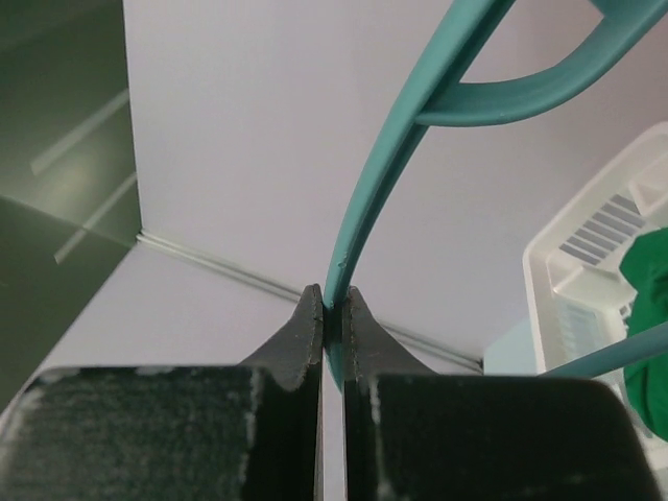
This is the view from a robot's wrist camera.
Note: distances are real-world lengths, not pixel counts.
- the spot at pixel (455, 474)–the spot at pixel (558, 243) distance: 79 centimeters
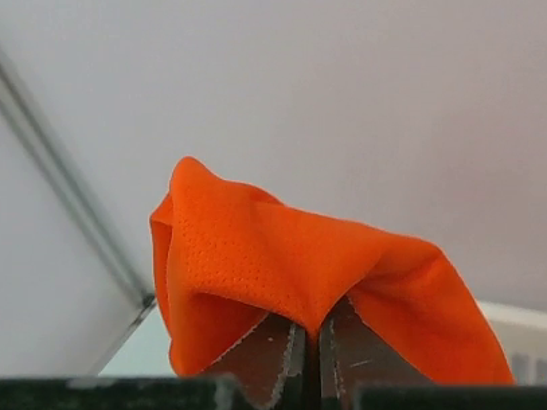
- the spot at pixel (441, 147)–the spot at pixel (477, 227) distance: 8 centimeters
